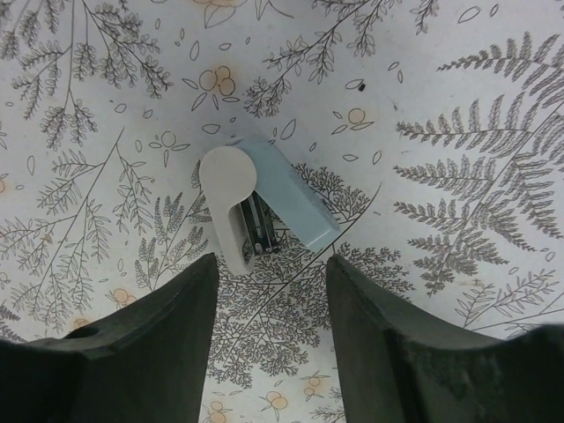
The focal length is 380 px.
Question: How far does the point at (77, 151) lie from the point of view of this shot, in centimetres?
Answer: Approximately 20.6 cm

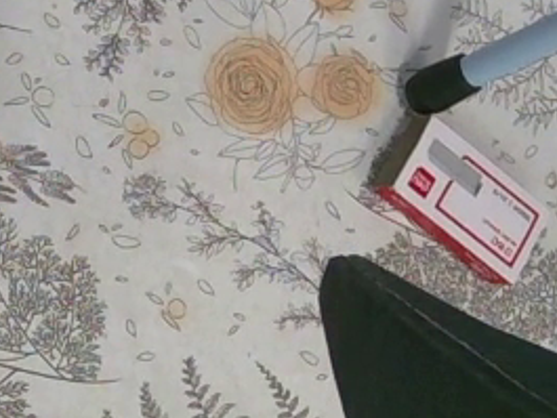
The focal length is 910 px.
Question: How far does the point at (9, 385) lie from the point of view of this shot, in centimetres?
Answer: Approximately 31.7 cm

